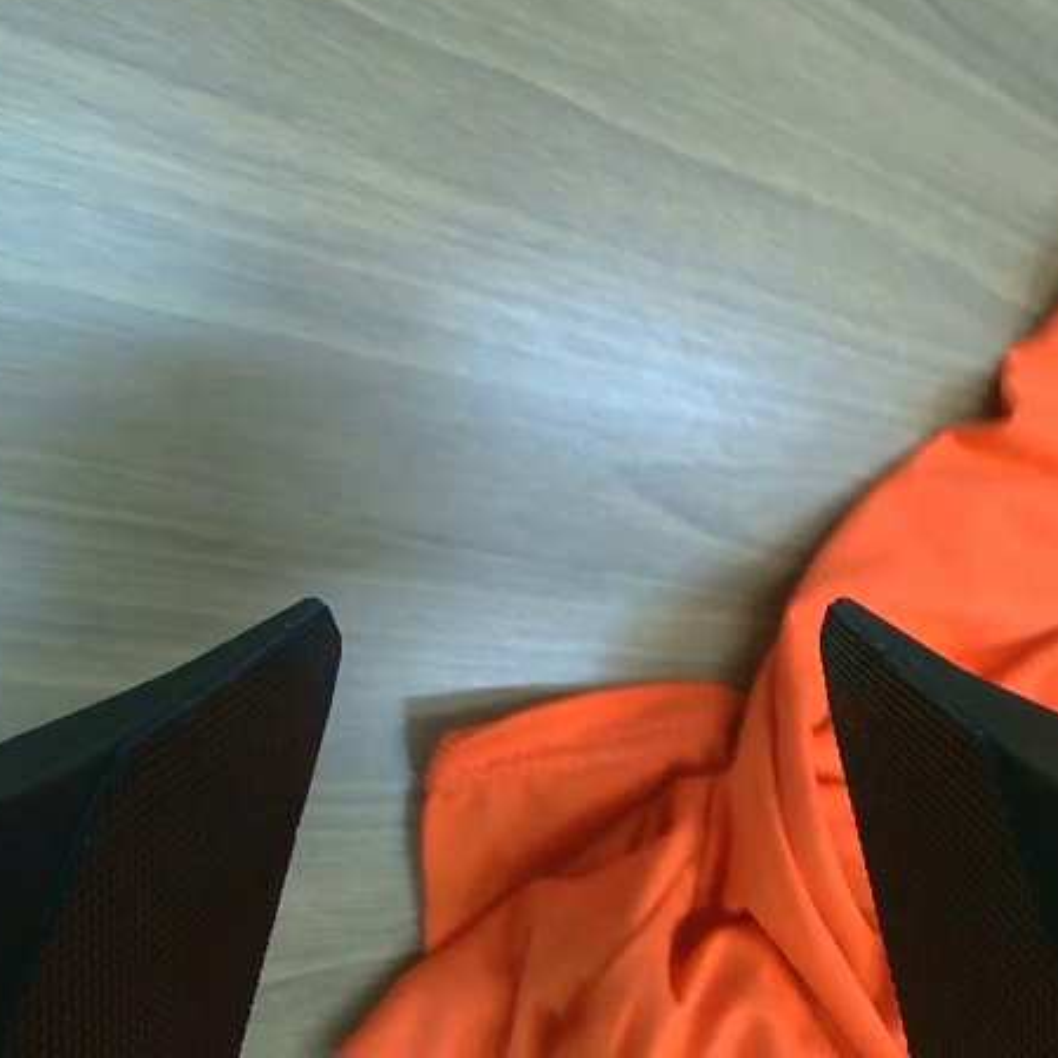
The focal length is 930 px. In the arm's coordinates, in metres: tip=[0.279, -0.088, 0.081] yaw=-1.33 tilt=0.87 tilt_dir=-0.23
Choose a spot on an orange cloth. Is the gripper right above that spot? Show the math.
Orange cloth: at (644, 858)
Where the gripper would land: (442, 553)
Offset right in the image ≈ 0.037 m
Offset up in the image ≈ -0.071 m
Image right, in the arm's axes = (cos(yaw), sin(yaw)) = (cos(-1.33), sin(-1.33)) = (0.238, -0.971)
Image up, in the arm's axes = (-sin(yaw), cos(yaw)) = (0.971, 0.238)
Move = offset right · image right + offset up · image up = 0.037 · (0.238, -0.971) + (-0.071) · (0.971, 0.238) = (-0.060, -0.053) m
Goal = tip + move = (0.279, -0.088) + (-0.060, -0.053) = (0.219, -0.141) m
Length of the move = √((-0.060)² + (-0.053)²) = 0.080 m
Lined up (within 0.02 m)? 0.080 ≥ 0.02, so no
